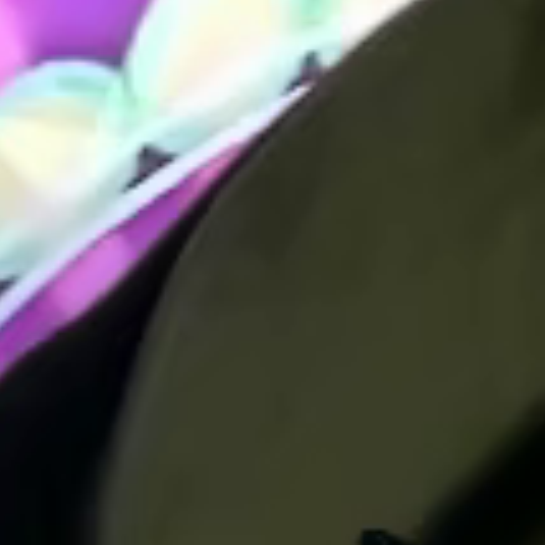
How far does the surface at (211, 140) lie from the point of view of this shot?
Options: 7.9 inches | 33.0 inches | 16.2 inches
7.9 inches
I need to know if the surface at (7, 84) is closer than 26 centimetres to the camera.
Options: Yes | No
Yes
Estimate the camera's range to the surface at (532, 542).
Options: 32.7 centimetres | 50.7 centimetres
32.7 centimetres
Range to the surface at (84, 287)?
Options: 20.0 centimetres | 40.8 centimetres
20.0 centimetres
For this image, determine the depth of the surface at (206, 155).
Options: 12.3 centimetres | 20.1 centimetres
20.1 centimetres
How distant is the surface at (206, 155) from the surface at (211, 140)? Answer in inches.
0.1 inches
